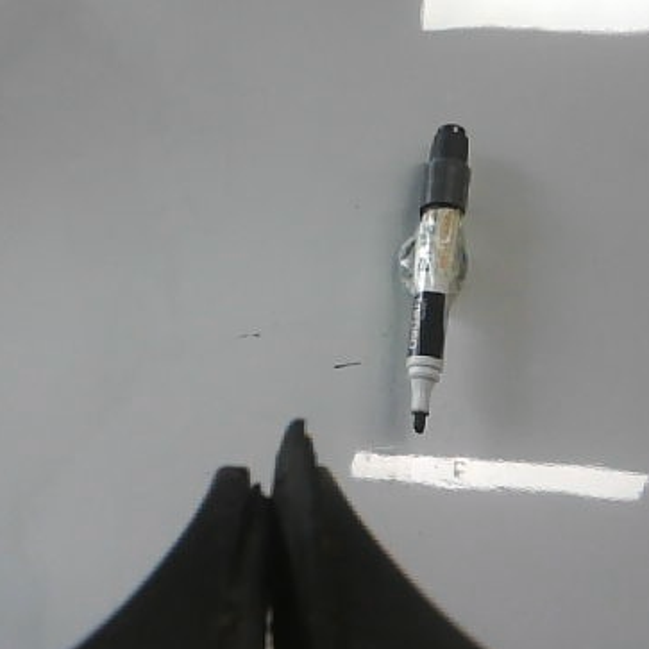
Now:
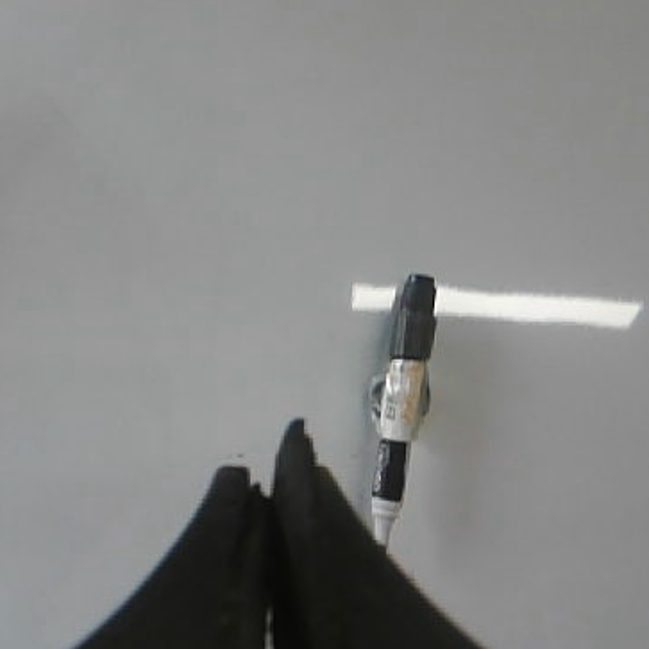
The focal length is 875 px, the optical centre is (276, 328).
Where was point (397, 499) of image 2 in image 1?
[438, 357]
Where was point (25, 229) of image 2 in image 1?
[28, 101]
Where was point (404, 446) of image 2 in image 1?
[442, 302]
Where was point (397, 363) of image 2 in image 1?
[430, 212]
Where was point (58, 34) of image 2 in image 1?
out of view
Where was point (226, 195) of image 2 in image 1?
[241, 66]
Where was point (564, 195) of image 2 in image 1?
[597, 62]
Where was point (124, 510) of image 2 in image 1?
[124, 393]
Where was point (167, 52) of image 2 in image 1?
out of view
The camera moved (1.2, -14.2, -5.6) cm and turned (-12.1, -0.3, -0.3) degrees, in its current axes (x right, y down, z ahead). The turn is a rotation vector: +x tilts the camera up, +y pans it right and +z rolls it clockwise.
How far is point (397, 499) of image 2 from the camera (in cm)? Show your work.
Match in image 1: (438, 357)
Lens distortion: small
With the camera's turn undone = (438, 357) rotated by (12.1, 0.3, 0.3) degrees = (446, 171)
Shift in y = 171 - 499 = -328 px
Pixels from centre = 171 - 328 = -157 px
Depth = (focal length · move down - pixels from centre · move ahead) / shift = (875 · (-14.2) - (-157) · (-5.6)) / (-328) = (-12425 - 879.2) / (-328) = -13304.2 / (-328) = 40.6 cm
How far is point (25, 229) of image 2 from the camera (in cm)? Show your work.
Match in image 1: (28, 101)
Lens distortion: small
With the camera's turn undone = (28, 101) rotated by (12.1, 0.3, 0.3) degrees = (14, -112)
Shift in y = -112 - 229 = -341 px
Pixels from centre = -112 - 328 = -440 px
Depth = (focal length · move down - pixels from centre · move ahead) / shift = (875 · (-14.2) - (-440) · (-5.6)) / (-341) = (-12425 - 2464) / (-341) = -14889 / (-341) = 43.7 cm
